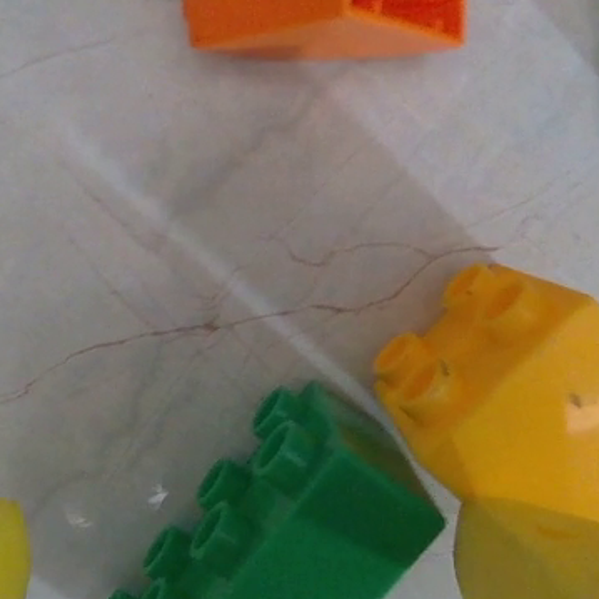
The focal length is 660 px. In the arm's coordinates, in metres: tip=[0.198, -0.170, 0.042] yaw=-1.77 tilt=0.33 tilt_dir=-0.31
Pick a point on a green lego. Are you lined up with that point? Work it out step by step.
Green lego: pixel (274, 551)
Where the gripper would land: (242, 524)
Offset right in the picture ≈ 0.005 m
Offset up in the picture ≈ -0.002 m
Picture right, in the arm's axes = (cos(yaw), sin(yaw)) = (cos(-1.77), sin(-1.77)) = (-0.198, -0.980)
Picture up, in the arm's axes = (-sin(yaw), cos(yaw)) = (0.980, -0.198)
Move = offset right × picture right + offset up × picture up = 0.005 × (-0.198, -0.980) + (-0.002) × (0.980, -0.198) = (-0.003, -0.005) m
Target = tip + move = (0.198, -0.170) + (-0.003, -0.005) = (0.195, -0.175) m
Distance to move = √((-0.003)² + (-0.005)²) = 0.006 m
Lined up (within 0.02 m)? 0.006 < 0.02, so yes
